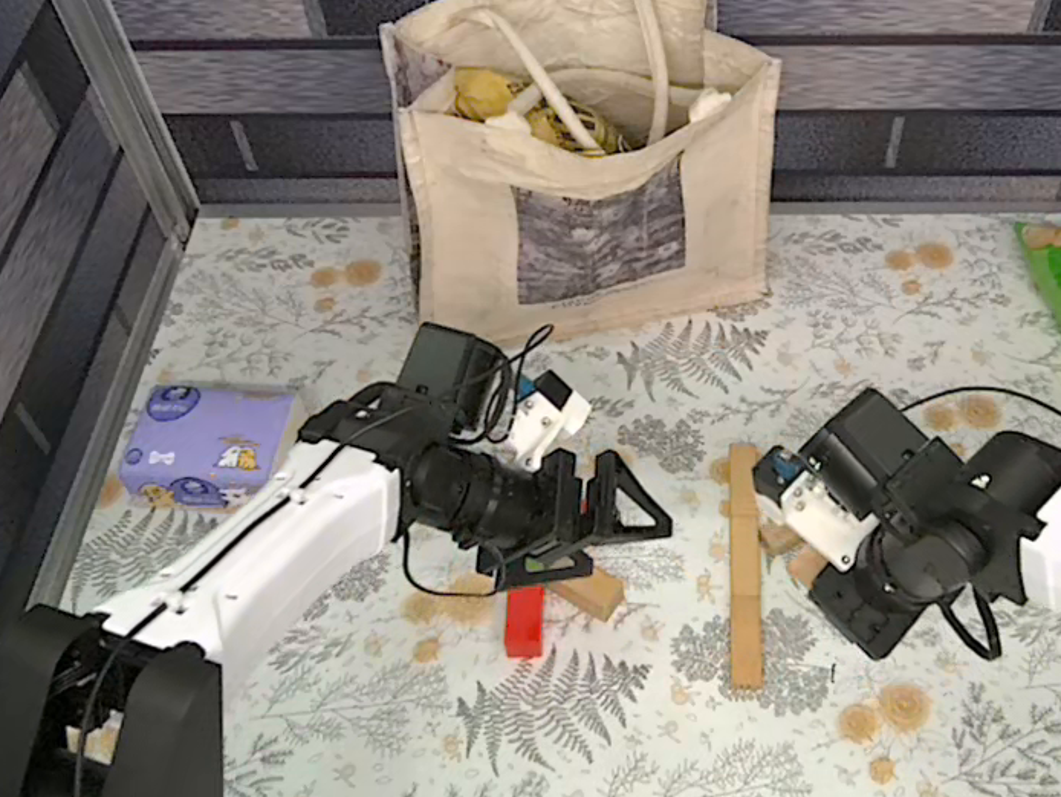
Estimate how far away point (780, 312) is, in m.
1.153
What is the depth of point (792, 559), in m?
0.970
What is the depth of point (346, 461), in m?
0.614
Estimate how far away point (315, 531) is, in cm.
56.0
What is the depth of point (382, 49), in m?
0.964
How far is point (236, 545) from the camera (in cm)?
53.2
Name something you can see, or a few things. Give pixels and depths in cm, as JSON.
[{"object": "wooden block", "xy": [748, 614], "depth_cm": 93.6}, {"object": "wooden block", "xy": [743, 556], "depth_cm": 96.5}, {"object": "beige canvas tote bag", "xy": [577, 136], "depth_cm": 95.8}]
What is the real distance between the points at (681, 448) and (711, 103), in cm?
33.2
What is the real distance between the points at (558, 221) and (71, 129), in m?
0.506
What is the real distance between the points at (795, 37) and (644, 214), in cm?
27.0
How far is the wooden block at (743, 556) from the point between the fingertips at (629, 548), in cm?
16.7
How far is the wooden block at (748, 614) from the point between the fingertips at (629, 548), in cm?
16.2
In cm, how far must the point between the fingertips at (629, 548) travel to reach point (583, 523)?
9.9
